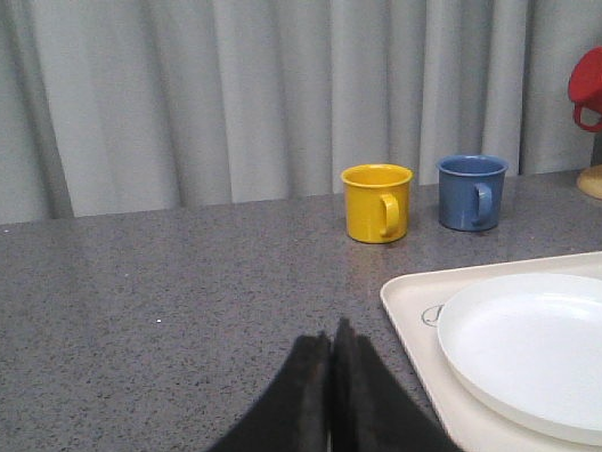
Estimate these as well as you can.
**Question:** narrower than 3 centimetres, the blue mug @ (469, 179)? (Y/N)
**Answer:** N

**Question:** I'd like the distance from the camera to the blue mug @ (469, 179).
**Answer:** 0.584 metres

